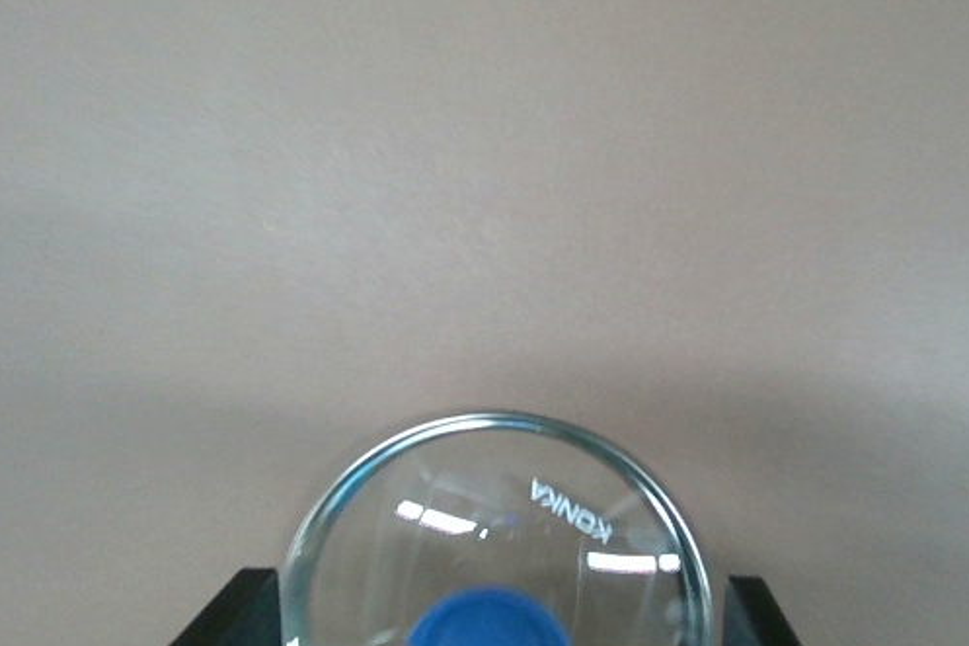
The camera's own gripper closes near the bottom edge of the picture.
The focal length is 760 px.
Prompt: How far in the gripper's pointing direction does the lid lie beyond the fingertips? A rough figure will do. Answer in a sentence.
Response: To be level with the lid, the gripper must still advance 0.09 m.

